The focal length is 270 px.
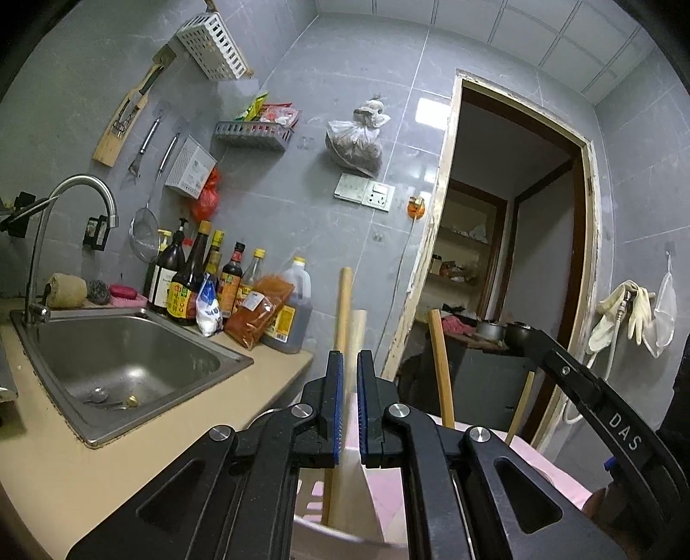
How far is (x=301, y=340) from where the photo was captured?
0.710 m

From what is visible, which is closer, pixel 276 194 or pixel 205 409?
pixel 205 409

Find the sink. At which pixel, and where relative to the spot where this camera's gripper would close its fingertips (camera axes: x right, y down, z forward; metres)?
(130, 362), offset (-0.514, 0.135, 0.325)

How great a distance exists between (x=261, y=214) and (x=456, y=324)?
1.489 metres

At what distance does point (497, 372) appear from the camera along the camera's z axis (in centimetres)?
106.6

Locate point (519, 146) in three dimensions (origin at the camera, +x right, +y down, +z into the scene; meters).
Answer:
(1.215, -1.011, 1.354)

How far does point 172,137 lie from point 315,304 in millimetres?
660

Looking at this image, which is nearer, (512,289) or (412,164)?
(412,164)

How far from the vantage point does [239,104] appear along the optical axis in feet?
2.424

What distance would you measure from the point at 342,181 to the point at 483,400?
1.124 metres

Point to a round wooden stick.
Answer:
(344, 310)

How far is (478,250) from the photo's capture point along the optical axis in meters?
2.034

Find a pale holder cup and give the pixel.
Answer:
[332, 539]

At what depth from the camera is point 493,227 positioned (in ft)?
6.317

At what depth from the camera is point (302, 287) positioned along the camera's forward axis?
68.5 centimetres

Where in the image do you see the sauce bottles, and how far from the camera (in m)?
(190,284), 0.564 m

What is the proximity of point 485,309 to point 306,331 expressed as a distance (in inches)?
64.39

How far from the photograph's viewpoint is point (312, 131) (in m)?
0.778

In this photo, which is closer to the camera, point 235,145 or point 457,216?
point 235,145

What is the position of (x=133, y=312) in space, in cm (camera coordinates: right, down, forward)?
(-52.7, 5.4, 49.5)

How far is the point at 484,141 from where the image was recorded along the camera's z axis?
1511mm
